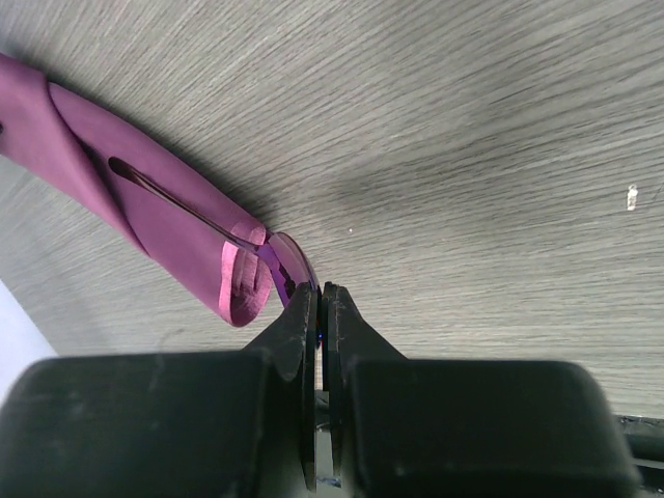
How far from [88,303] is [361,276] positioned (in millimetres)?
369

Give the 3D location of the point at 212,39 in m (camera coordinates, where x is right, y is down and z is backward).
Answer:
(-0.056, -0.096, -0.185)

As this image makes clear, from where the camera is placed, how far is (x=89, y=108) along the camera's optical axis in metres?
0.241

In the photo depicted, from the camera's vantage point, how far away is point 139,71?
22.0 cm

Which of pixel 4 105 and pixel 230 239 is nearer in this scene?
pixel 230 239

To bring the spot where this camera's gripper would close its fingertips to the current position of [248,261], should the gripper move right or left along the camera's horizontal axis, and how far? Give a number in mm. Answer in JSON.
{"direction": "left", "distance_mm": 44}

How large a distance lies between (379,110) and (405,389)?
14.1 cm

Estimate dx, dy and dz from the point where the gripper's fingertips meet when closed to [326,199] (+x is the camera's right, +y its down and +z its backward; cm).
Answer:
(-0.1, -4.1, -4.6)

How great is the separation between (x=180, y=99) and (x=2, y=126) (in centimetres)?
16.1

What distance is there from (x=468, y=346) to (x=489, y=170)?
0.087 m

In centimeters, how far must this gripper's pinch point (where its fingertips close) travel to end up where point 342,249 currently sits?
5.9

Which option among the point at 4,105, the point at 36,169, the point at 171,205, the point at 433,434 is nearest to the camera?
the point at 433,434

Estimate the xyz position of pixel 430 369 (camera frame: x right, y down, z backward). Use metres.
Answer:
(0.008, 0.010, -0.034)

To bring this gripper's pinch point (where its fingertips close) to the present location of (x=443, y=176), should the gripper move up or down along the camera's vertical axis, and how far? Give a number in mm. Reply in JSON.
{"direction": "up", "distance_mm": 46}

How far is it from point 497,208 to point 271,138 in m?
0.108

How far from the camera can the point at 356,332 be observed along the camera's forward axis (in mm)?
98

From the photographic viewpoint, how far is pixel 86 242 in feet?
1.200

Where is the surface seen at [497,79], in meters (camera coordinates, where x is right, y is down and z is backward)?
(0.054, -0.056, -0.133)

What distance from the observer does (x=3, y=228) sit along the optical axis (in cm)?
47.0

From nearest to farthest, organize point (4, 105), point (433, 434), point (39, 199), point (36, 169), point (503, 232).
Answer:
point (433, 434), point (503, 232), point (4, 105), point (36, 169), point (39, 199)

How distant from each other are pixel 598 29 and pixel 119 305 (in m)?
0.417

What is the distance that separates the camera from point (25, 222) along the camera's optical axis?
0.425 metres

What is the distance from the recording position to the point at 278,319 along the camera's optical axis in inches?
4.27

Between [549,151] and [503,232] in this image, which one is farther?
[503,232]

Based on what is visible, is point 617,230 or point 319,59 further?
point 319,59

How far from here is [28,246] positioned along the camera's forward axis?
0.455 metres

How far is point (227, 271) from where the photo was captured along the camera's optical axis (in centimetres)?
21.7
